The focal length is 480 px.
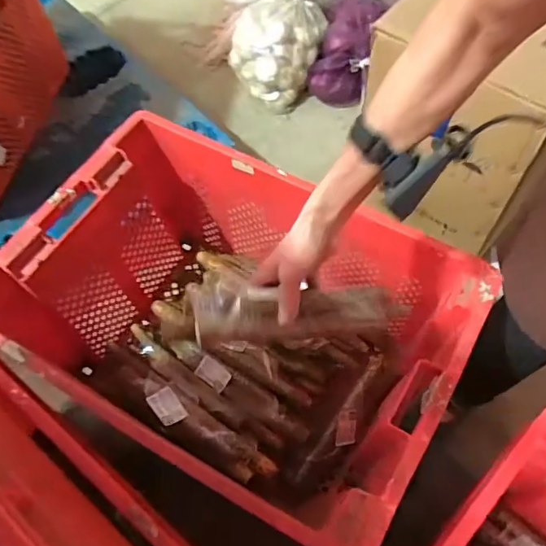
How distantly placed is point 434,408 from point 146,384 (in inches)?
17.43

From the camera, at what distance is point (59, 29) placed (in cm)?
144.9

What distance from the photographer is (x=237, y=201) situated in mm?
850

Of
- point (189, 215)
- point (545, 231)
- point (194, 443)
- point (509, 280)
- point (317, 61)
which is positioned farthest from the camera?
point (317, 61)

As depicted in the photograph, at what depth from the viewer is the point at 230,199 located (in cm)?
86.1

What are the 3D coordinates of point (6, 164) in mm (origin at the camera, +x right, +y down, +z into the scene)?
(-616, -246, 1166)

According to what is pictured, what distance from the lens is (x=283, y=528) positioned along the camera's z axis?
0.49 meters

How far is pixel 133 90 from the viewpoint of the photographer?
4.214ft

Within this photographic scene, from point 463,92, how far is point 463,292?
0.29m

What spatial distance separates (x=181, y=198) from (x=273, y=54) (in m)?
0.66

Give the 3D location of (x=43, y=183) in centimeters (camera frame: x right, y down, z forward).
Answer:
(-56.3, -21.6, 123.1)

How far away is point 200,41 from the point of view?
1.63 m

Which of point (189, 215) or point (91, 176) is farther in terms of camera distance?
point (189, 215)

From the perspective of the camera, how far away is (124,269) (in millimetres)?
874

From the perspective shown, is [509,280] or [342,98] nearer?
[509,280]

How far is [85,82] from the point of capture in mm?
1416

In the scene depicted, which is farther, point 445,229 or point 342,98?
point 342,98

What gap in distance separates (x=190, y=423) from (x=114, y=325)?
26.4cm

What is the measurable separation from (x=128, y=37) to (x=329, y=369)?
1363 mm

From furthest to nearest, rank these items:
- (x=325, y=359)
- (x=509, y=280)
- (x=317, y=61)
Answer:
1. (x=317, y=61)
2. (x=325, y=359)
3. (x=509, y=280)

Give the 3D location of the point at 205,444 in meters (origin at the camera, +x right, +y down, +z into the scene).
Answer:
(-0.101, 0.259, 0.708)

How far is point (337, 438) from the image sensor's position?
2.599 ft

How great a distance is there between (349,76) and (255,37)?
0.927ft
